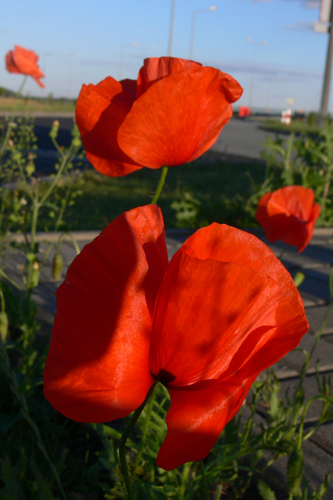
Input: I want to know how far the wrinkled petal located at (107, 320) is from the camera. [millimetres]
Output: I'd estimate 211mm.
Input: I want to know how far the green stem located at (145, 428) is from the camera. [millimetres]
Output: I'd estimate 243mm.
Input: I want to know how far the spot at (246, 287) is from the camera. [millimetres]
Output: I'd estimate 207mm.
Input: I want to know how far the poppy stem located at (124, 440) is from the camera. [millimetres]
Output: I'd estimate 208mm.
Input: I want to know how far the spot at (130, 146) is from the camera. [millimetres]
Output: I'd estimate 277mm.
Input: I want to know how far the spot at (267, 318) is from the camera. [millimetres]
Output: I'd estimate 215mm.
